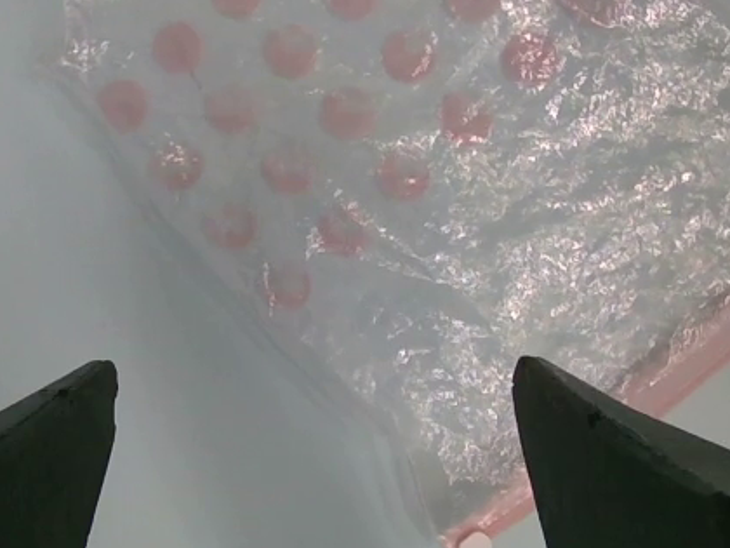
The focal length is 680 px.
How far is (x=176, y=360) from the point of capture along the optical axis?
0.342 meters

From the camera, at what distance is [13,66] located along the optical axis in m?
0.335

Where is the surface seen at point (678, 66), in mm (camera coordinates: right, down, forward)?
(145, -96, 325)

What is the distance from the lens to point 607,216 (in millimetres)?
330

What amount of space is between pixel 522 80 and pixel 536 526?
0.218 meters

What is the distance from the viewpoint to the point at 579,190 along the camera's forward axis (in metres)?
0.330

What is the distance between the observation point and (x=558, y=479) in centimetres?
12.5

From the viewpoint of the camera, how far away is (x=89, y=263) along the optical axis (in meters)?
0.341

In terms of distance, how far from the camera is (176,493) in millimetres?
347

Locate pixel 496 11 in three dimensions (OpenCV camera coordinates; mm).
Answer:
(61, -123, 326)

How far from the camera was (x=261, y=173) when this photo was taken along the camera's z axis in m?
0.334

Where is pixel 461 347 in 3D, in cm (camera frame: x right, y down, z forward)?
(4.7, 3.6, 33.7)

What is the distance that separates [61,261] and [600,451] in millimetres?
305

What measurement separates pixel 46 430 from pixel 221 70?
258 mm

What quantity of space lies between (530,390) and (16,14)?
322 millimetres

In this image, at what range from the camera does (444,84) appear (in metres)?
0.329

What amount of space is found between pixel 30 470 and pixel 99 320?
256 mm

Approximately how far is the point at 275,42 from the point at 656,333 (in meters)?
0.231
